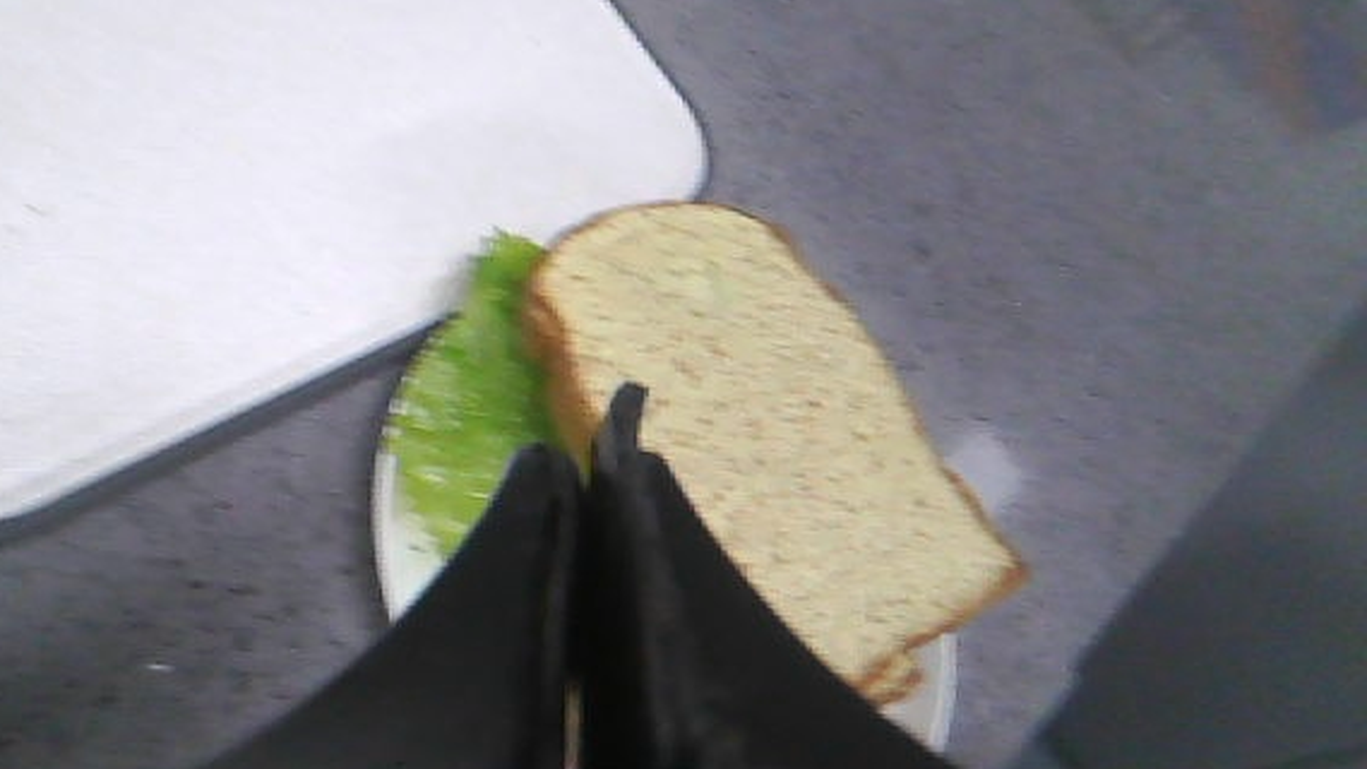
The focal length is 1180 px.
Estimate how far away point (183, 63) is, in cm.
37.3
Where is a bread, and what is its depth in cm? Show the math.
Position in the image: (786, 428)
Edges: (573, 231), (945, 629)
Span in the image = √((945 − 573)² + (629 − 231)²) = 545 px
Actual span ≈ 14.8 cm
Distance from the camera = focal length × actual span / span in the image = 1180 × 14.8 / 545 = 32.0 cm
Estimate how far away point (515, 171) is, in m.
0.410
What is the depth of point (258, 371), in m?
0.331
